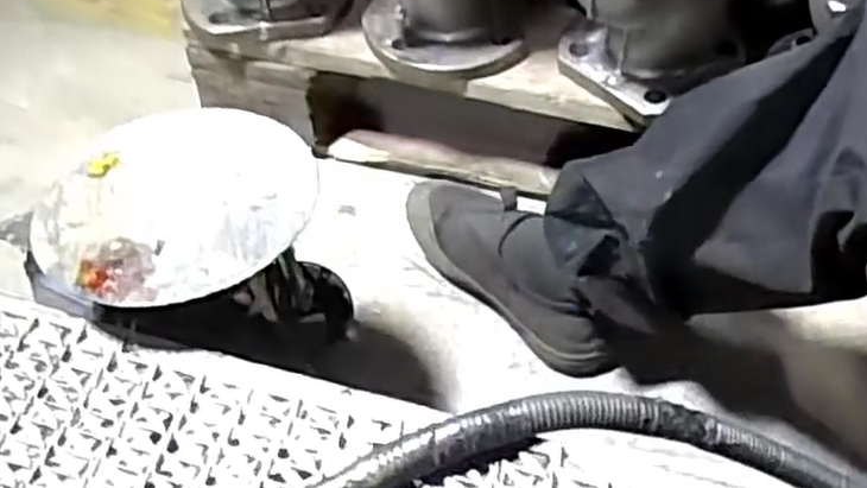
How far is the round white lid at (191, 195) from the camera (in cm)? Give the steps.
Endpoints: (28, 237), (318, 178)
True span ≈ 17.9 cm
Span in the image = √((318 - 28)² + (237 - 178)²) = 296 px
Focal length ≈ 890 px
Distance from the camera = focal length · true span / span in the image = 890 · 17.9 / 296 = 53.8 cm
